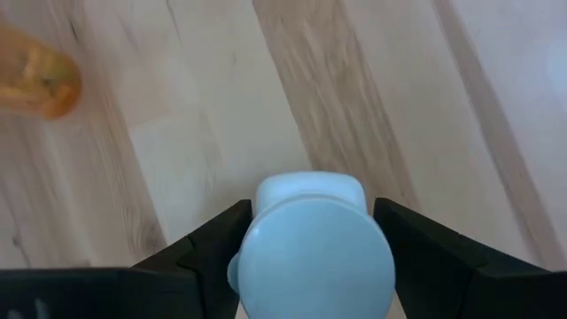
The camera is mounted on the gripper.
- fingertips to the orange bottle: left by 126 mm, up by 48 mm and forward by 43 mm
